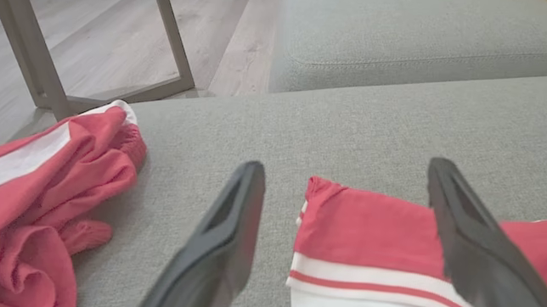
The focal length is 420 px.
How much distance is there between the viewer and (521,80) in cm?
42.1

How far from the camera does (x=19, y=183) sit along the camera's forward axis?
27.8 centimetres

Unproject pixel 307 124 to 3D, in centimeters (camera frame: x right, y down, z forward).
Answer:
(3.2, -2.8, 39.0)

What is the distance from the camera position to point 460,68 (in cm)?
58.6

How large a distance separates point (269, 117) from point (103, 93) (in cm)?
112.0

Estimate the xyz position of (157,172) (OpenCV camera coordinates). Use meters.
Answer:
(-0.092, 0.015, 0.357)

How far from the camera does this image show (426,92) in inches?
16.83

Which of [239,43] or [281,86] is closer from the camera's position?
[281,86]

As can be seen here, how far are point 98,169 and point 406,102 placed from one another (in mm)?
281

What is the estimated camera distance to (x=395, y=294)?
0.205m

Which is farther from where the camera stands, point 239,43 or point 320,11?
point 239,43

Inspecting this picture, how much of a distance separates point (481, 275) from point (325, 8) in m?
0.744

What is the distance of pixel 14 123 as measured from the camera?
51.54 inches

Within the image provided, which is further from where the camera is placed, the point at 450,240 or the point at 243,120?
the point at 243,120

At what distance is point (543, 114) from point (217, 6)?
2.057m

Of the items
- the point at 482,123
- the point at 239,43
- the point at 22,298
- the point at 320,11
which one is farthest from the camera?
the point at 239,43

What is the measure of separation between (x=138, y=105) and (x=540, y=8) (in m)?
0.704

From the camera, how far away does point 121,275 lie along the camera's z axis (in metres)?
0.271

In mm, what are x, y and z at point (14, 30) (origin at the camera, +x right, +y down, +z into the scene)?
(-620, -301, 1089)

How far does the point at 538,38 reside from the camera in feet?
1.929

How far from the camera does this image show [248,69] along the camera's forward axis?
1458 millimetres

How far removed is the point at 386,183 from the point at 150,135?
9.15 inches

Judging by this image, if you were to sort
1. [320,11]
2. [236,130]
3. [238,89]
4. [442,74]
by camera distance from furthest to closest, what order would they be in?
1. [238,89]
2. [320,11]
3. [442,74]
4. [236,130]
